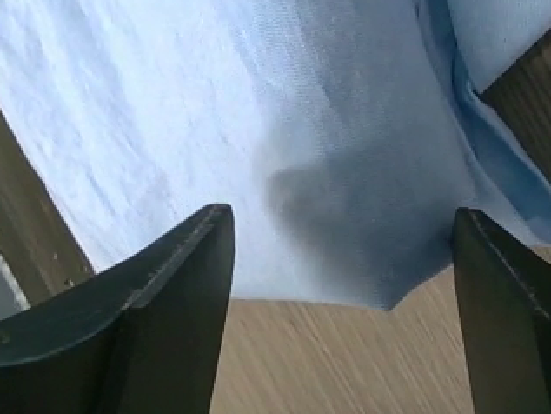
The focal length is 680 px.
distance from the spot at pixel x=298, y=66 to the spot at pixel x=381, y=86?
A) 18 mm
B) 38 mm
A
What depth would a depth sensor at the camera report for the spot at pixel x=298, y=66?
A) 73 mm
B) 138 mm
B
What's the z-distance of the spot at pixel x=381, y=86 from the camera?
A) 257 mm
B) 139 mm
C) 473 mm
B
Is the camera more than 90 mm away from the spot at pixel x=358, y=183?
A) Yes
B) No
A
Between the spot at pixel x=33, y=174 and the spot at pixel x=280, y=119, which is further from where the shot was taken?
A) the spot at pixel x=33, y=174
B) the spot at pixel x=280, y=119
A
